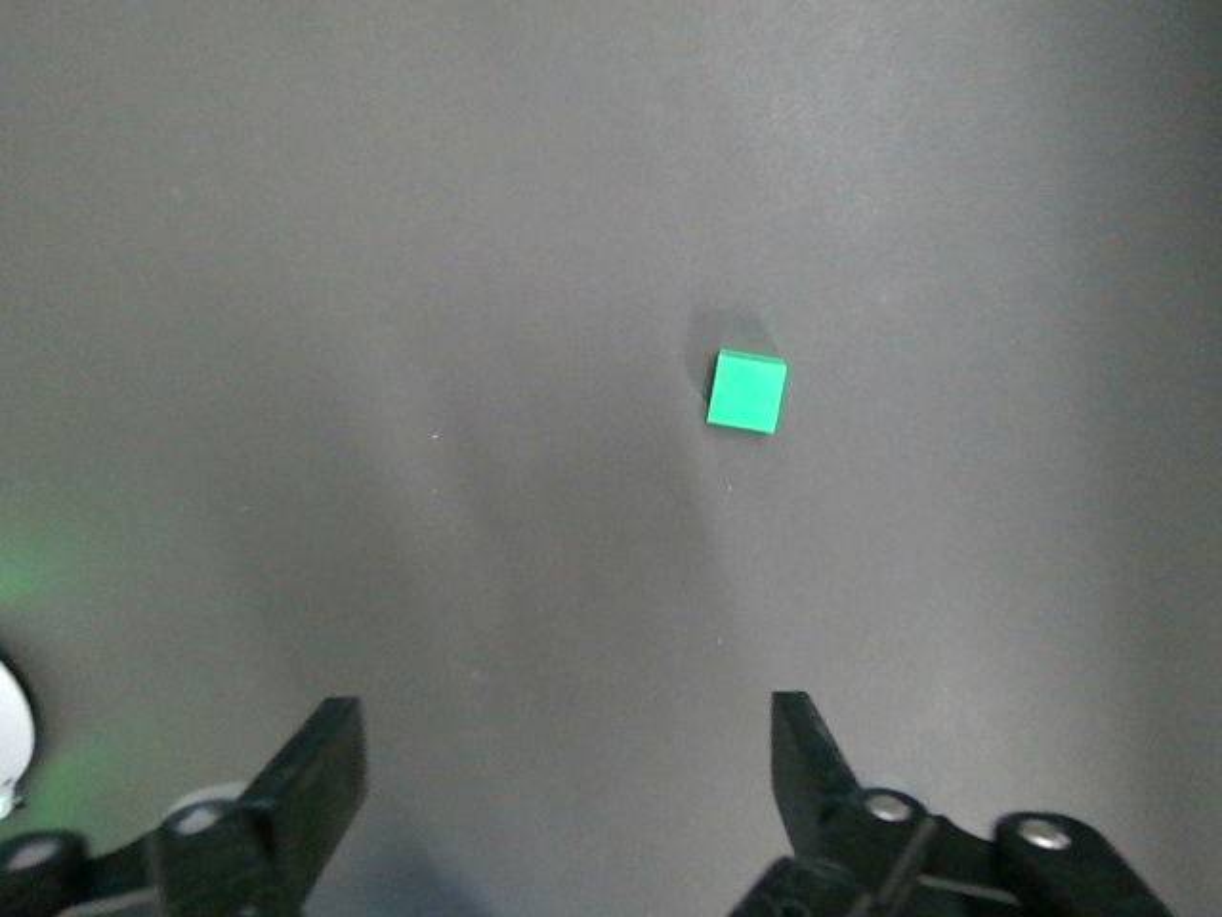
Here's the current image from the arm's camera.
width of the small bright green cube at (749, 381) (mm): 36
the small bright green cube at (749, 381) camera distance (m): 0.379
